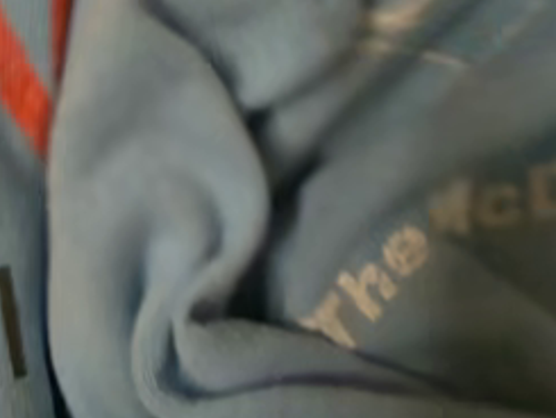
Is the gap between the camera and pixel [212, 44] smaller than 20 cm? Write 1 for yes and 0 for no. 1
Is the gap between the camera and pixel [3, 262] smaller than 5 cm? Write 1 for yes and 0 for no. 0
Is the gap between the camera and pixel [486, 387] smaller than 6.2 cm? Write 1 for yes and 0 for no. 0
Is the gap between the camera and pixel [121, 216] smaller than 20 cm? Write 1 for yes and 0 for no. 1
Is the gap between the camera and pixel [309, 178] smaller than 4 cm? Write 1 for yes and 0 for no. 0
